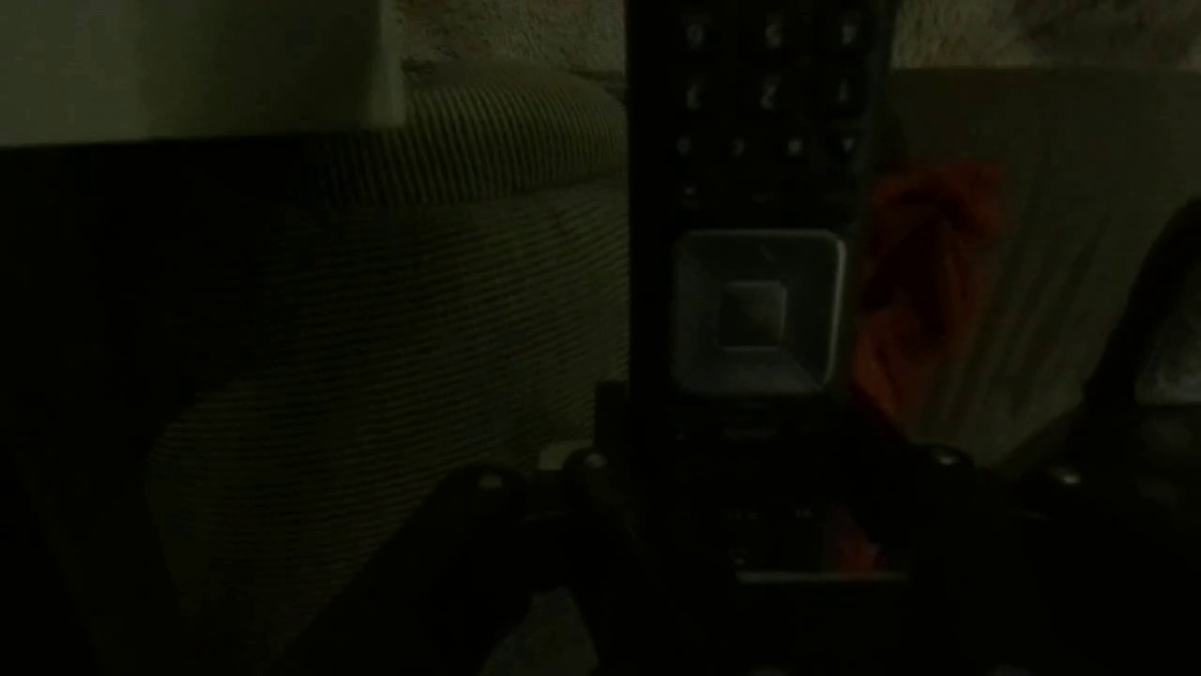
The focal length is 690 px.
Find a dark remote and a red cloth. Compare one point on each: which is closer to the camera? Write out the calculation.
Dark remote: at (752, 71), depth ≈ 11.6 cm
Red cloth: at (935, 203), depth ≈ 60.5 cm
Depths: 11.6 < 60.5
Closer: dark remote
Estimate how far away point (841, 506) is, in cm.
14.7
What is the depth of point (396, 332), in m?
0.308
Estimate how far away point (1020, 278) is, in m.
0.728
